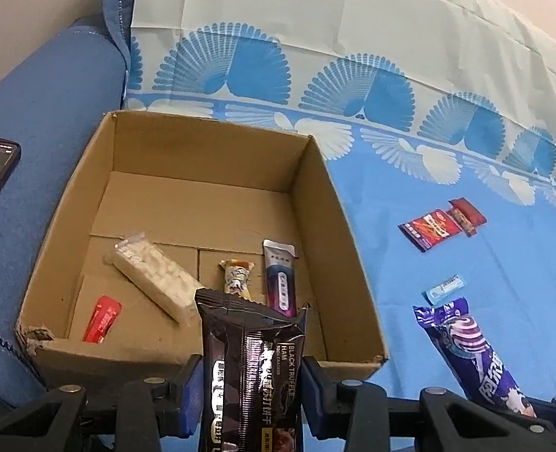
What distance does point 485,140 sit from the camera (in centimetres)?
91.2

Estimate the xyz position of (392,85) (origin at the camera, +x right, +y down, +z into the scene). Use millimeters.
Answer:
(260, -321, 807)

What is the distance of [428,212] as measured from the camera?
2.304ft

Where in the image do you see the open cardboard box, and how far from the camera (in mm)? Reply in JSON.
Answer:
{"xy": [208, 137], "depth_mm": 510}

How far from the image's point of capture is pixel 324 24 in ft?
2.333

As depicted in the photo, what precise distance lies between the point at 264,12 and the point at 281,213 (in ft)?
1.395

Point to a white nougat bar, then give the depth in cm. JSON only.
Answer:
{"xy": [156, 277], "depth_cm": 37.5}

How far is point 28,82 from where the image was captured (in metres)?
0.426

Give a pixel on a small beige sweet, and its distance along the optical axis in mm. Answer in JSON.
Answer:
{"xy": [236, 277], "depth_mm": 409}

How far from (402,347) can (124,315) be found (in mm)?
336

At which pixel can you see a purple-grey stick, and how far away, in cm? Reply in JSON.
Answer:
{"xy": [280, 277], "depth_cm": 44.0}

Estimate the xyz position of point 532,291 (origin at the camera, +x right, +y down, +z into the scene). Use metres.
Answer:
(0.495, 0.111, 0.619)

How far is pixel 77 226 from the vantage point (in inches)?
14.47

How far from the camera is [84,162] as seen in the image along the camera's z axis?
37.2 cm

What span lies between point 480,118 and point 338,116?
0.395m

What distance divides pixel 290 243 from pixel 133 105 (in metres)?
0.449

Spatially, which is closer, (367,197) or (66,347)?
(66,347)

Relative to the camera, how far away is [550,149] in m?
0.961

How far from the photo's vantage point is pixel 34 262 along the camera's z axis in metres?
0.268

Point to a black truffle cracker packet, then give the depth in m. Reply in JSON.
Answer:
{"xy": [252, 366], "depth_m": 0.142}

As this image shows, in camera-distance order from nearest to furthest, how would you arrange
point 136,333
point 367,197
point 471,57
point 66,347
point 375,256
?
point 66,347, point 136,333, point 375,256, point 367,197, point 471,57

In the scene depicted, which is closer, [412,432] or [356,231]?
[412,432]

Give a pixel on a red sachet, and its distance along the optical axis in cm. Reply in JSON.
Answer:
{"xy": [102, 319], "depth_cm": 34.3}
